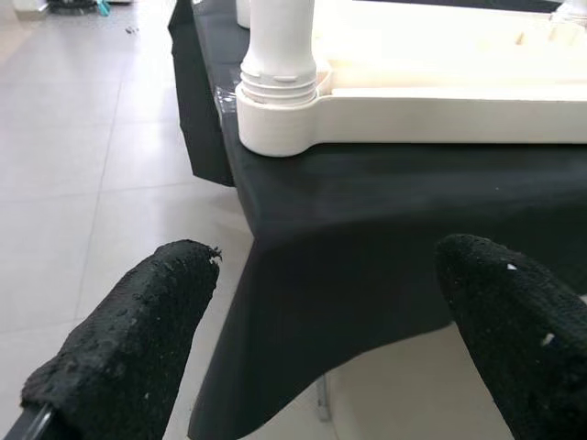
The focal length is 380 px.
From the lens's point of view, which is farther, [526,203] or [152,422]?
[526,203]

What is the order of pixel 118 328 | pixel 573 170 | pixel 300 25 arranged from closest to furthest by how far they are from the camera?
pixel 118 328, pixel 300 25, pixel 573 170

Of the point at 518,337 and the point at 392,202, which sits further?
the point at 392,202

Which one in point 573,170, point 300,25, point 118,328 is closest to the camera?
point 118,328

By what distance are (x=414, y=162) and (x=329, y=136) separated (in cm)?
6.0

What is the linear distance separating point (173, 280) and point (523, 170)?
26.3cm

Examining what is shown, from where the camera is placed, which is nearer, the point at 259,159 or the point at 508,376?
the point at 508,376

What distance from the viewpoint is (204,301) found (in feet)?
0.316

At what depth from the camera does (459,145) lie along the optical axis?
275mm

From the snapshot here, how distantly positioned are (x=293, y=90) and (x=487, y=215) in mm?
142

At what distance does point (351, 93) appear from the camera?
23.6 cm

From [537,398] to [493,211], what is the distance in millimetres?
189

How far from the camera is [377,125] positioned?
249 millimetres

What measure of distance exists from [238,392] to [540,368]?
8.57 inches

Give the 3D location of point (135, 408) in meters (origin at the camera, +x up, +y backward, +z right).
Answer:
(-0.030, -0.061, -0.026)

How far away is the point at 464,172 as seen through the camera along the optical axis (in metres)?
0.248

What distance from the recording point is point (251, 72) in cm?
22.1

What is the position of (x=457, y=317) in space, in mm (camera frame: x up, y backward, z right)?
(-23, -93, 41)

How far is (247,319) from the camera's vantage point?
0.706 feet

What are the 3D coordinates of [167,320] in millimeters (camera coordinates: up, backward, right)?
(-18, -73, -24)

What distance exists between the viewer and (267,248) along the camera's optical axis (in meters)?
0.192

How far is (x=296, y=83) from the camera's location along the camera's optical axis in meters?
0.221

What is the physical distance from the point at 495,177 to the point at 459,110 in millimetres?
52
